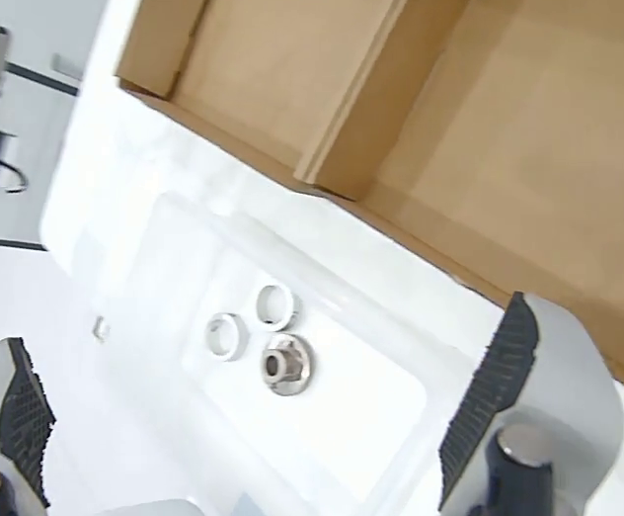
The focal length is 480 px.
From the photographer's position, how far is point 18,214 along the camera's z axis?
0.960 m

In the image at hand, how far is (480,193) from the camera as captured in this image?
0.347 metres

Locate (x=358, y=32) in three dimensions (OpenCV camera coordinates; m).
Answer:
(0.036, -0.190, 0.427)

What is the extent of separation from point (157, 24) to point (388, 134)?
0.319 metres

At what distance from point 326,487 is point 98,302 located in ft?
1.381

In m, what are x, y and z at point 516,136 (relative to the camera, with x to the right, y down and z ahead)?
(0.136, -0.081, 0.338)

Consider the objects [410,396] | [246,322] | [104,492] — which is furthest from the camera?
[104,492]

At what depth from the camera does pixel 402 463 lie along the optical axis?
1.143ft

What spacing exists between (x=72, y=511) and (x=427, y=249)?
2.237 metres

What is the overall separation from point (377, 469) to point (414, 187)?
222 millimetres

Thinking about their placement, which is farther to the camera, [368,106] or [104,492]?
[104,492]

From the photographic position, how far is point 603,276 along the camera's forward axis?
0.962ft

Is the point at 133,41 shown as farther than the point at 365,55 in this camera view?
Yes

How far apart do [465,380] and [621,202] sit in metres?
0.148

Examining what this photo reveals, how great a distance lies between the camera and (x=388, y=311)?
1.240 ft

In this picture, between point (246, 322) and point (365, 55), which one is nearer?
point (365, 55)

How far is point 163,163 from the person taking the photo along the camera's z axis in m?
0.573

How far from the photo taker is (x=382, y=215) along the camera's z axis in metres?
0.390

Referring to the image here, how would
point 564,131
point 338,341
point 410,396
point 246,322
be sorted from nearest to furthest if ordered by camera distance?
point 564,131
point 410,396
point 338,341
point 246,322

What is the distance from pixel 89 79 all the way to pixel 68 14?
0.264 m

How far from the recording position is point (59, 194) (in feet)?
2.423

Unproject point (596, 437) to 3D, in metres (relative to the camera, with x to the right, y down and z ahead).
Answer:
(0.050, 0.032, 0.083)

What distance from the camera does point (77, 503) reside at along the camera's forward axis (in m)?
1.882
